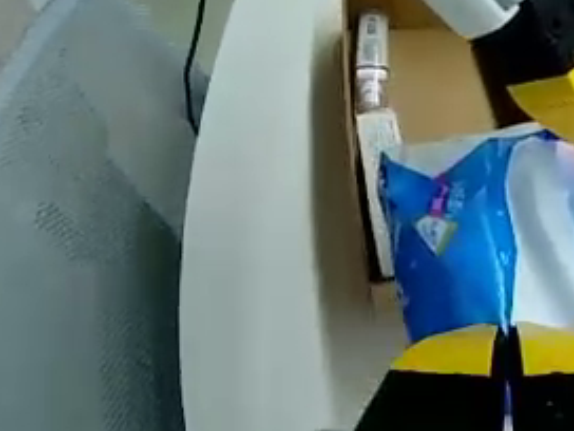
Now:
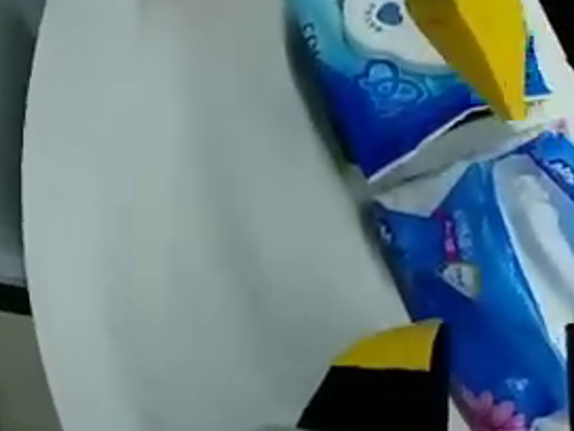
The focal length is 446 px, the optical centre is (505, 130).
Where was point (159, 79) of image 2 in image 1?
out of view
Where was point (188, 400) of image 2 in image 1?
out of view
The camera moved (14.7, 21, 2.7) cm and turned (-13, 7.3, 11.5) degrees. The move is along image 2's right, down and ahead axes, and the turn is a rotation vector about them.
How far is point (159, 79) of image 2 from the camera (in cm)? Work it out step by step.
Match in image 1: out of view, so can't triangulate
Depth by eye ≈ 21.0 cm
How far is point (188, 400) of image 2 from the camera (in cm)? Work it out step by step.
Match in image 1: out of view, so can't triangulate
Depth by eye ≈ 14.1 cm
